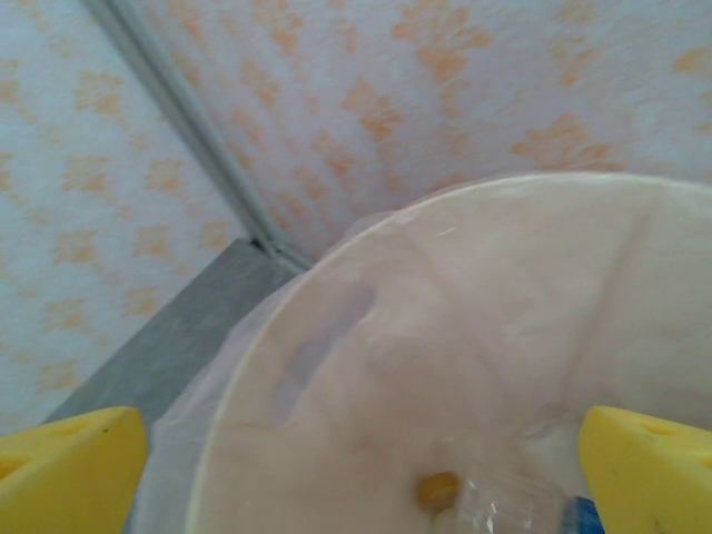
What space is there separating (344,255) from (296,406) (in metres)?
0.078

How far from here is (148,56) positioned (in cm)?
49.0

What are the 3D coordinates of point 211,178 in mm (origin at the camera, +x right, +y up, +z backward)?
(-216, 123, -630)

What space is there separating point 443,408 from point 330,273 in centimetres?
17.8

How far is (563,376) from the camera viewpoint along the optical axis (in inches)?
12.09

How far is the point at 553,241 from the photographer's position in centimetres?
23.1

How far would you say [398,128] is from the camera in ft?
1.003

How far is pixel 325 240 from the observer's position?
59.1cm

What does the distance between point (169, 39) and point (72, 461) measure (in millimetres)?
495

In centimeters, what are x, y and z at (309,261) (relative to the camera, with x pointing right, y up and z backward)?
(-7.5, 0.2, -64.9)

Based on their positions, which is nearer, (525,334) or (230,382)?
(230,382)

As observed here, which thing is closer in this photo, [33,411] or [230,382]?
[230,382]

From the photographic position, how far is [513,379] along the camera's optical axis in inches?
12.62

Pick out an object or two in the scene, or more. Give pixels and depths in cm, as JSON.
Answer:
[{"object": "small orange-brown blob", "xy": [437, 487], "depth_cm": 38.0}]

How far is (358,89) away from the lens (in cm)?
30.5

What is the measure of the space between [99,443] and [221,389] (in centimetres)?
10.0

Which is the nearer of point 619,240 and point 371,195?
point 619,240

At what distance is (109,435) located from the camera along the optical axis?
0.081m
